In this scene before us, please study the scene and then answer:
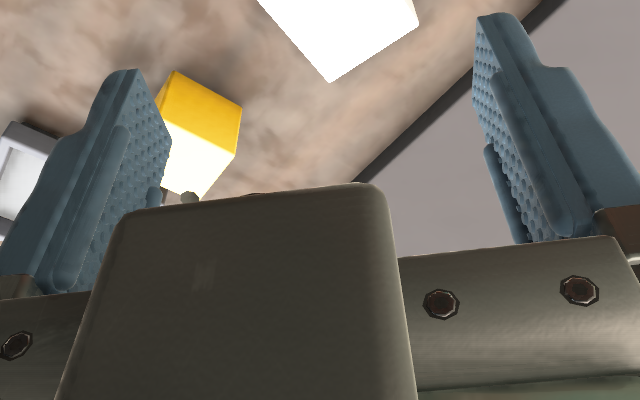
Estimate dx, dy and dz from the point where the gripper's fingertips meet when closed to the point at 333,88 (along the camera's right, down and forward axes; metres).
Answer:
(0.012, -0.037, 0.179)

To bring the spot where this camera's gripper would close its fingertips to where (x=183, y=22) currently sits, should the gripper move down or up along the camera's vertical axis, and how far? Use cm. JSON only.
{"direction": "up", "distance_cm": 6.8}

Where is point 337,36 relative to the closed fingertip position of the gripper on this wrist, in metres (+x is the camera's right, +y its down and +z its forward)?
(0.012, -0.053, 0.123)

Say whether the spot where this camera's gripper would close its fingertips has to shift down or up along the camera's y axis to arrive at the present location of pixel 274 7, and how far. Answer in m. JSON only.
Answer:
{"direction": "up", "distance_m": 0.064}

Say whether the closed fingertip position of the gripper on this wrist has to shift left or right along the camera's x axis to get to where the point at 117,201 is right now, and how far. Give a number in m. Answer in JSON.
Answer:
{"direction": "left", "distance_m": 0.047}

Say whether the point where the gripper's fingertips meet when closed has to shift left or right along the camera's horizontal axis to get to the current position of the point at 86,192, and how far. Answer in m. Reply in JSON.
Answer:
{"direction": "left", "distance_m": 0.048}

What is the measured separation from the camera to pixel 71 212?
0.359 ft

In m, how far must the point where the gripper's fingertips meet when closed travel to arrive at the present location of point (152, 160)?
0.051

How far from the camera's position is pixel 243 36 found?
0.307m

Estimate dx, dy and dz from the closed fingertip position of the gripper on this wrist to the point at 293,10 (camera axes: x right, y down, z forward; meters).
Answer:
(-0.011, -0.063, 0.112)

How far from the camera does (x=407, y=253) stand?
0.429 metres

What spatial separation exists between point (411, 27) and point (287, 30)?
6.6 cm

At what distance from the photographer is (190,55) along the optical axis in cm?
31.5

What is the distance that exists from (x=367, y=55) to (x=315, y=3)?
41 mm

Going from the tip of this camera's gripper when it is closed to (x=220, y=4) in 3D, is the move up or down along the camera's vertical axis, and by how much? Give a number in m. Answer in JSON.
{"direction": "up", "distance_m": 0.076}

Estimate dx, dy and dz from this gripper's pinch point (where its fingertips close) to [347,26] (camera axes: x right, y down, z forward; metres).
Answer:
(0.017, -0.057, 0.119)

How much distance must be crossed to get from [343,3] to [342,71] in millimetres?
40

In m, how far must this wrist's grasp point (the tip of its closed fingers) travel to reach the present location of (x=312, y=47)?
0.136

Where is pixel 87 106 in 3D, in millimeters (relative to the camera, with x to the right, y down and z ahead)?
(-153, -62, 341)

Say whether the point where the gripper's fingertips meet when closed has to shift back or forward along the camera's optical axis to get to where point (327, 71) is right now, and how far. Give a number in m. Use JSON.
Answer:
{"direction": "forward", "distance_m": 0.138}
